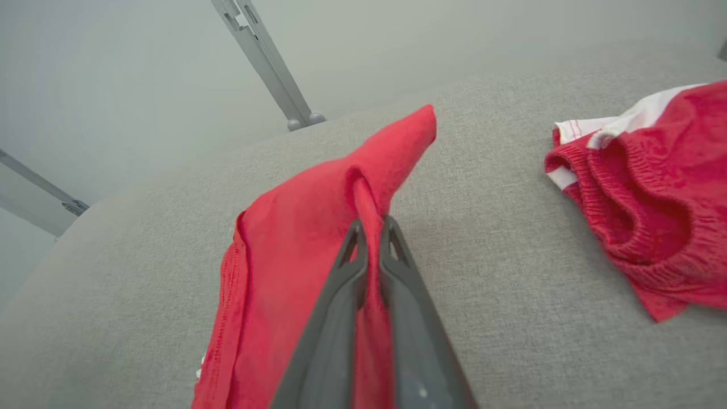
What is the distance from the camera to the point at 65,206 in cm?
101.9

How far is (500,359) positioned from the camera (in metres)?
0.165

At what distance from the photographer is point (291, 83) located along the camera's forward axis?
68.9cm

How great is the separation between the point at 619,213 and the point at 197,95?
86.0 cm

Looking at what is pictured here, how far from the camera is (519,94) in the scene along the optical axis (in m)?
0.312

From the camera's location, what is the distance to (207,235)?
33.0 centimetres

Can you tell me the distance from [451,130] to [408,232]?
0.137 metres

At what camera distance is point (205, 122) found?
2.574ft

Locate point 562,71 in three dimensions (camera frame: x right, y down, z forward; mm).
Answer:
(231, -152, 317)

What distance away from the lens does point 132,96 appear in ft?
2.398

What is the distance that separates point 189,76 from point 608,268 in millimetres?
857

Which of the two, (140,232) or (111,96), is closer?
(140,232)

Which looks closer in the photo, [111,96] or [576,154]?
[576,154]

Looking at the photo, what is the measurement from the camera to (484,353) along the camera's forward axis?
0.169 m

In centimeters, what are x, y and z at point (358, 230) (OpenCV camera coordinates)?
(-0.2, 0.9, 9.4)

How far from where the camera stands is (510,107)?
0.300 meters

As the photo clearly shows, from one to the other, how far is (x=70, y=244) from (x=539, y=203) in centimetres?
71.4

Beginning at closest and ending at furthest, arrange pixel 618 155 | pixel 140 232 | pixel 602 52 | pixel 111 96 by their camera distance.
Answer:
pixel 618 155 → pixel 602 52 → pixel 140 232 → pixel 111 96

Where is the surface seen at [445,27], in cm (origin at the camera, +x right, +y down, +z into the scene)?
(17.2, -36.5, 57.5)

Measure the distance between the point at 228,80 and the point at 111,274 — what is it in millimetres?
519

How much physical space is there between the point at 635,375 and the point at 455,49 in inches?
25.01

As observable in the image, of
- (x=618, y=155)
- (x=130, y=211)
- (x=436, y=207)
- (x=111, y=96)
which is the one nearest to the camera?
(x=618, y=155)

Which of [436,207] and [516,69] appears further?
[516,69]
